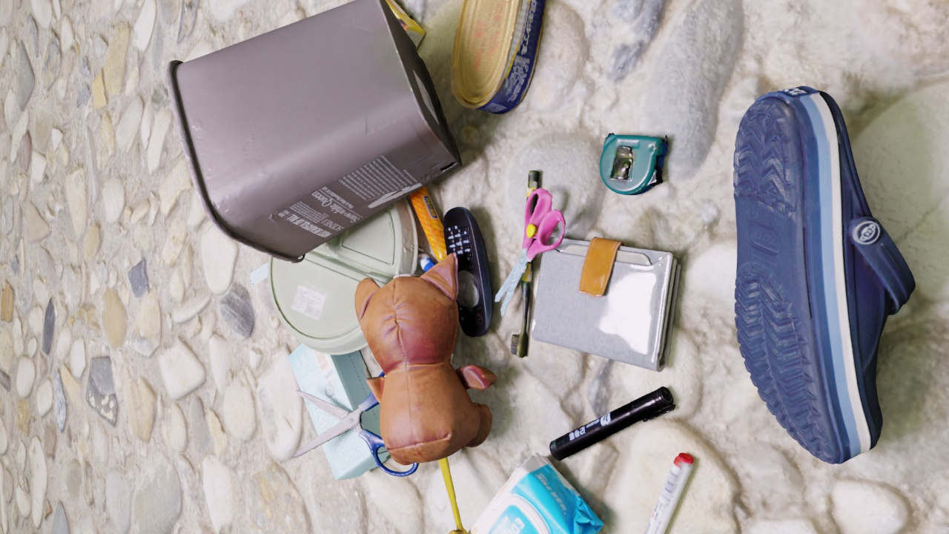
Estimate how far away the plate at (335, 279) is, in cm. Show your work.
Edge pixels: (272, 298), (418, 233)
Real span parallel to the image plane ≈ 18.9 cm
Span in the image = √((418 − 272)² + (298 − 233)²) = 160 px
Focal length ≈ 680 px
Distance from the camera = focal length × real span ÷ span in the image = 680 × 18.9 ÷ 160 = 80.3 cm
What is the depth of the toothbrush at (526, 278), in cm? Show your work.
Edge pixels: (535, 170), (518, 357)
Real span parallel to the image plane ≈ 18.5 cm
Span in the image = √((535 − 518)² + (357 − 170)²) = 188 px
Distance from the camera = focal length × real span ÷ span in the image = 680 × 18.5 ÷ 188 = 66.9 cm
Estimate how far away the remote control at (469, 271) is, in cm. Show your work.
Edge pixels: (459, 206), (481, 336)
Real span parallel to the image plane ≈ 13.7 cm
Span in the image = √((481 − 459)² + (336 − 206)²) = 132 px
Distance from the camera = focal length × real span ÷ span in the image = 680 × 13.7 ÷ 132 = 70.6 cm
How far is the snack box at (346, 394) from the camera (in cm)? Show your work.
Edge pixels: (301, 344), (351, 478)
Real span parallel to the image plane ≈ 17.5 cm
Span in the image = √((351 − 301)² + (478 − 344)²) = 143 px
Distance from the camera = focal length × real span ÷ span in the image = 680 × 17.5 ÷ 143 = 83.2 cm
